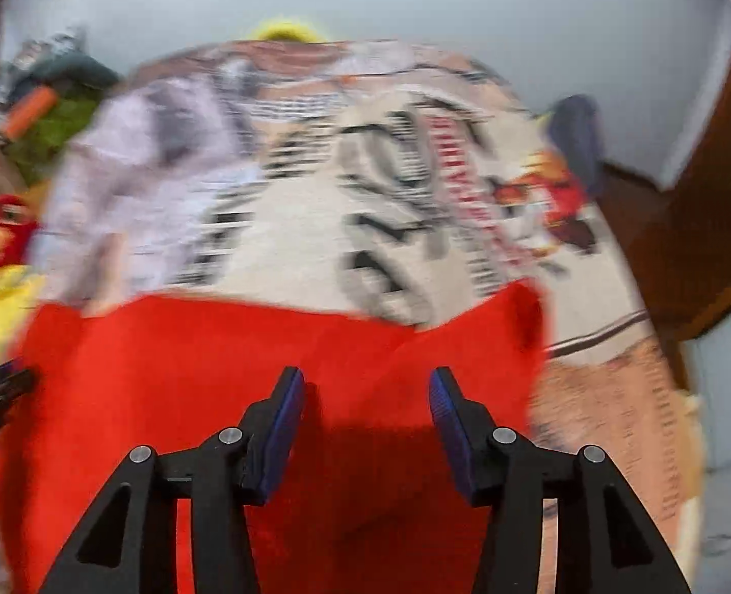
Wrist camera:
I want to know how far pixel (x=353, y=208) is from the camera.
22.2 centimetres

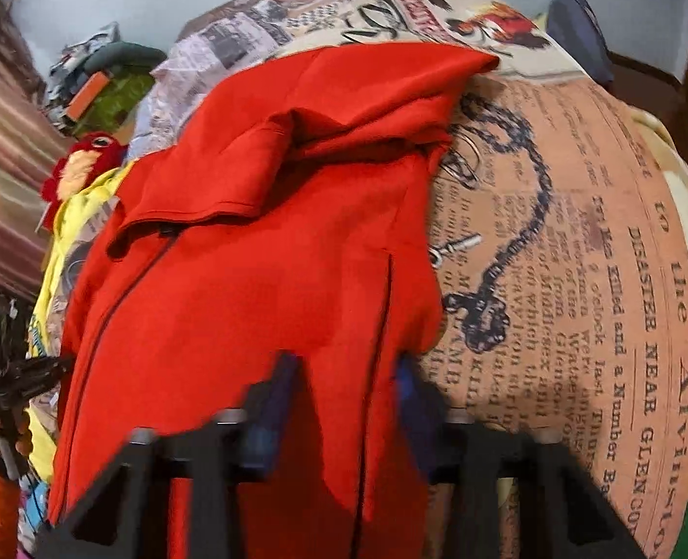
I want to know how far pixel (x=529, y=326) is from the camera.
12.5 centimetres

